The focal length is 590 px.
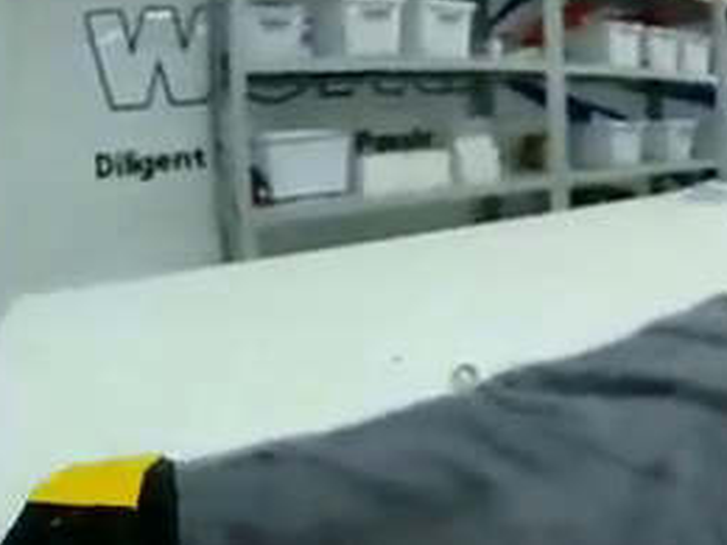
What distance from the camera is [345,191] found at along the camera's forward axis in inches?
116.75

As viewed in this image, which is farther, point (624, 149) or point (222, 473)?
point (624, 149)

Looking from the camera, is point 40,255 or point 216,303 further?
point 40,255

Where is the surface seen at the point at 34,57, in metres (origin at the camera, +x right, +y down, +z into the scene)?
(-1.684, -0.958, 2.468)

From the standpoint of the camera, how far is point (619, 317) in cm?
63.7

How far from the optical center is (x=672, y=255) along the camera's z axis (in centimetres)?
88.3

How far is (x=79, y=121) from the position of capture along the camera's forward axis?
2.67 metres

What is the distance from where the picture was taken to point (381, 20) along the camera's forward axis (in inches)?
98.88

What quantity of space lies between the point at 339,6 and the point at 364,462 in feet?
8.01

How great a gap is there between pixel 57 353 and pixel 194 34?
2.60 metres

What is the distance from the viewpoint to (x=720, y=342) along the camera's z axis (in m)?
0.51

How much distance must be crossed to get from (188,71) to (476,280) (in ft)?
8.26

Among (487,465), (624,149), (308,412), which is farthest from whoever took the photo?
(624,149)

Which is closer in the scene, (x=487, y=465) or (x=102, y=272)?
(x=487, y=465)

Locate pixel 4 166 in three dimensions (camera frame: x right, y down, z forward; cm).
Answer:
(-180.6, -43.9, 250.4)

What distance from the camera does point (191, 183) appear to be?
3026 mm

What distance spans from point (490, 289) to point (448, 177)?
2447 millimetres

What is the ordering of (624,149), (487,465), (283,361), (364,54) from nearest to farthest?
(487,465)
(283,361)
(364,54)
(624,149)

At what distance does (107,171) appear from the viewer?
2.80 metres

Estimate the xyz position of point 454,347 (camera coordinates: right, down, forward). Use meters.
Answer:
(0.093, 0.080, 0.617)

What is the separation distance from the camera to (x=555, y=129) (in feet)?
9.72

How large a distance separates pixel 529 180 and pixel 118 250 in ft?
7.37

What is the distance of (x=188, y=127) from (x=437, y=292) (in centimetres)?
248.0
